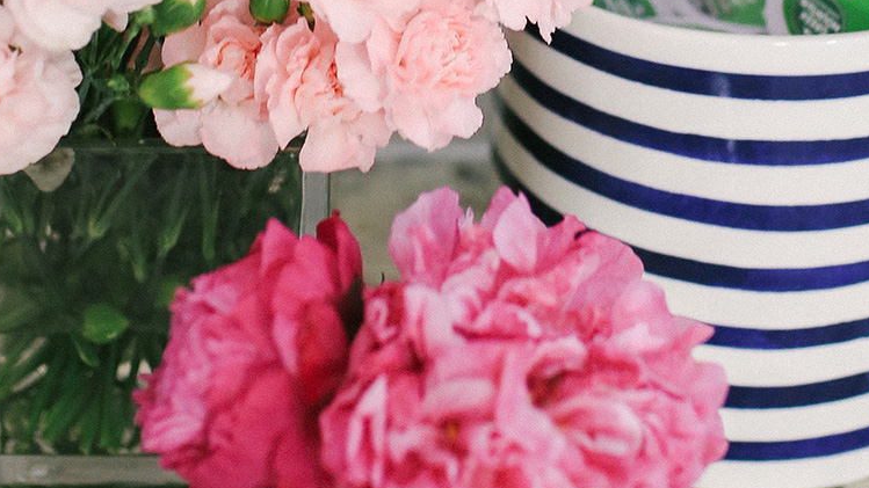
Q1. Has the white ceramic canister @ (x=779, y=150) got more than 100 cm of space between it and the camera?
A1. no

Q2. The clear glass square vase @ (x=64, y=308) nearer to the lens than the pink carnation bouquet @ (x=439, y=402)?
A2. no

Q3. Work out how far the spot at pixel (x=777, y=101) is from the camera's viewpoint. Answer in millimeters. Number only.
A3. 703

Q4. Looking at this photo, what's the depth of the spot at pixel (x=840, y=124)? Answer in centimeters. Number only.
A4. 70.8

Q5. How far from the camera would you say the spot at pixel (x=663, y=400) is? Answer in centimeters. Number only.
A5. 61.7

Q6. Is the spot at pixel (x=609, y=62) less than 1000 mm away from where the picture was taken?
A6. yes

